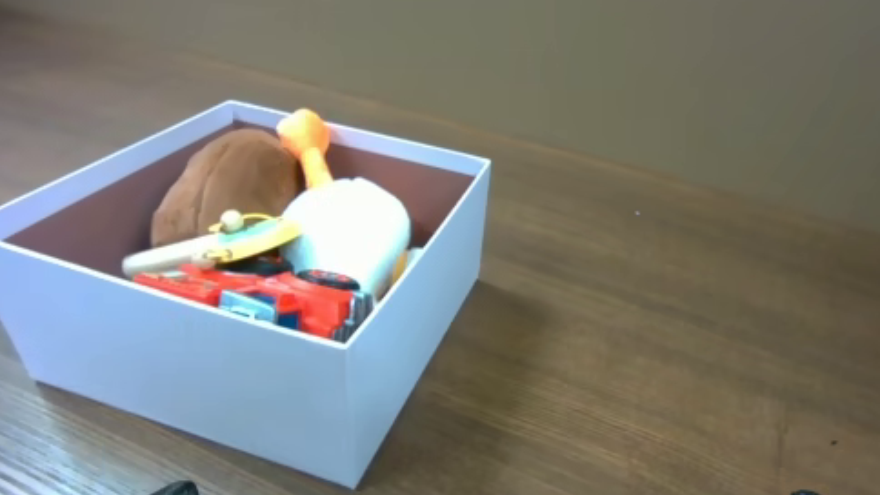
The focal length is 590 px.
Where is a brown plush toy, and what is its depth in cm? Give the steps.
Location: (240, 175)
Opposite edges: (165, 197), (296, 161)
Span in pixels = sqrt((296 - 165)**2 + (197 - 161)**2) = 136 px
True span ~ 7.4 cm
Distance from the camera = focal length * true span / span in pixels = 590 * 7.4 / 136 = 32.1 cm
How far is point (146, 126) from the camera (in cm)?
55.0
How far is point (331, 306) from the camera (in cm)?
27.3
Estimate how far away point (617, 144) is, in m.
0.608
